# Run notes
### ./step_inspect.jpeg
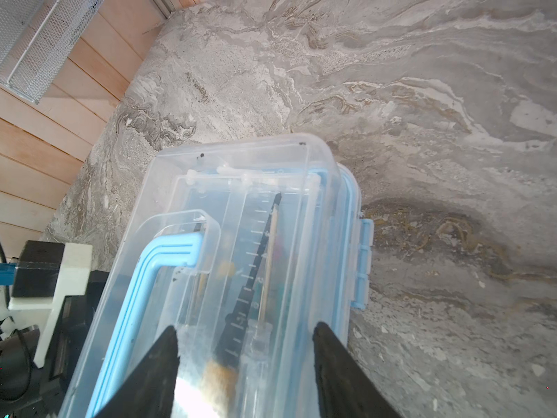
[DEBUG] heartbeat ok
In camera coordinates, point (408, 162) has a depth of 22.9 centimeters.
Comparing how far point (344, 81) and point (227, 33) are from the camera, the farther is point (227, 33).
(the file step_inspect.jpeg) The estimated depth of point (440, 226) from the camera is 20.4 centimeters.
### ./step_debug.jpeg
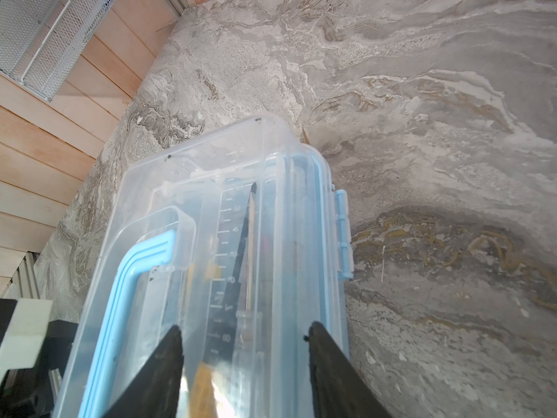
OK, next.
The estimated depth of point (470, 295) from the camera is 17.1 centimeters.
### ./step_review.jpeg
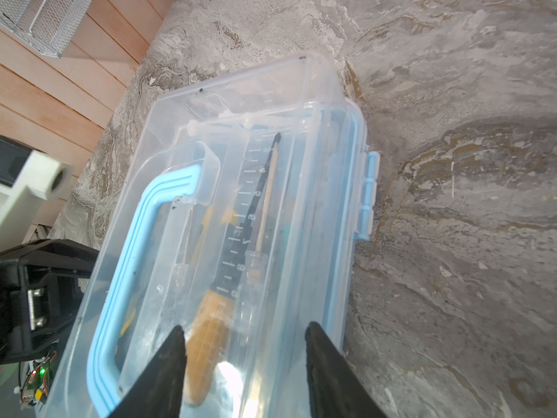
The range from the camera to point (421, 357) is 16.9 centimeters.
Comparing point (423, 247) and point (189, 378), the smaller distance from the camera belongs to point (189, 378).
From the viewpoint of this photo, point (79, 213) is 41.9 centimeters away.
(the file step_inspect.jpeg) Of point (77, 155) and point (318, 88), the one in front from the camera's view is point (318, 88).
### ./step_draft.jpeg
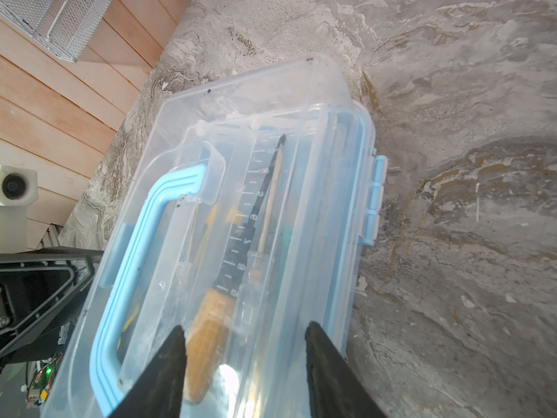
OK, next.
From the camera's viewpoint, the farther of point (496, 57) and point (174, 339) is point (496, 57).
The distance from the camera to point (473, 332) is 16.3 centimeters.
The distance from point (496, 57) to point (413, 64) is 5.3 centimeters.
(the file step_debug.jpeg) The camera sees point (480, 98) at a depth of 21.0 centimeters.
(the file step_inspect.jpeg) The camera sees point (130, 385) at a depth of 6.0 centimeters.
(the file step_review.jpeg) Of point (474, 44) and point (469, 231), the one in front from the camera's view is point (469, 231).
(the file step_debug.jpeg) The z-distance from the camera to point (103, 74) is 52.2 centimeters.
